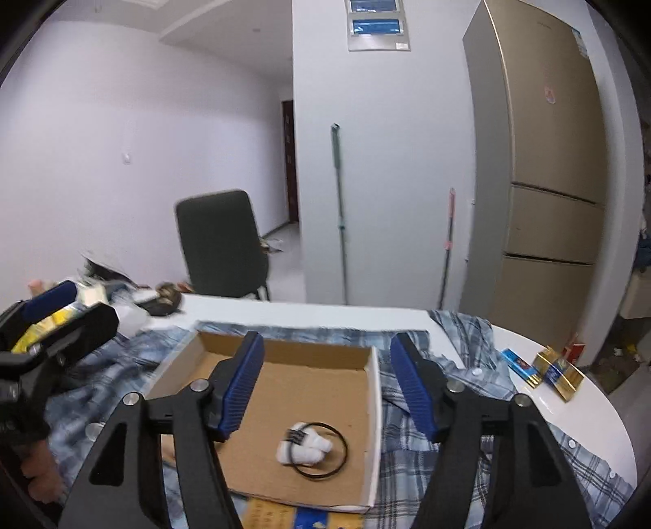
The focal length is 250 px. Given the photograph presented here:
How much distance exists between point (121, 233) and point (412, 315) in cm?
189.6

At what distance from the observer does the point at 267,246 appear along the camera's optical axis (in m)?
3.127

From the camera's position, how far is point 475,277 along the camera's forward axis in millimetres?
1056

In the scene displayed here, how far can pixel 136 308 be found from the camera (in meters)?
0.377

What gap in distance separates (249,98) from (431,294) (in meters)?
3.149

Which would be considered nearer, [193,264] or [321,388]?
[321,388]

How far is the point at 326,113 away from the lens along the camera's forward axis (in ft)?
3.679

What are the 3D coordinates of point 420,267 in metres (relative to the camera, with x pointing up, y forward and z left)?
(0.026, 1.314, -0.533)

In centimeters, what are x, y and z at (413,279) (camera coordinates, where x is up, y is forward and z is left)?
(-4.2, 135.2, -50.3)

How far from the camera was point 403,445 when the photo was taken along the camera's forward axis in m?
0.183

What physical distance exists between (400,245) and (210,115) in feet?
7.522

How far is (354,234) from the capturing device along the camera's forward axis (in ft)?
4.411

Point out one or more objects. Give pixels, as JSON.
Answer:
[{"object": "fridge sticker", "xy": [550, 96]}]

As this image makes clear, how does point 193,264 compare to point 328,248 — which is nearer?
point 193,264

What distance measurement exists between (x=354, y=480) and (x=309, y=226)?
4.310ft

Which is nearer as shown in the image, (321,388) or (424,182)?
(321,388)

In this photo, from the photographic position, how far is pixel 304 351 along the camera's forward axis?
0.947ft

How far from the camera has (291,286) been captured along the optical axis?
7.370 feet
